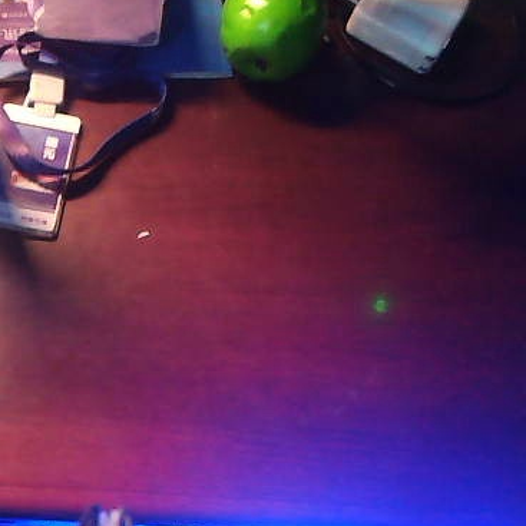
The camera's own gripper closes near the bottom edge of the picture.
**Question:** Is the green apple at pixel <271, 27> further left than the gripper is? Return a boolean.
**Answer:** false

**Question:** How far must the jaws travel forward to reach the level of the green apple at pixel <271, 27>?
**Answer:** approx. 0.442 meters

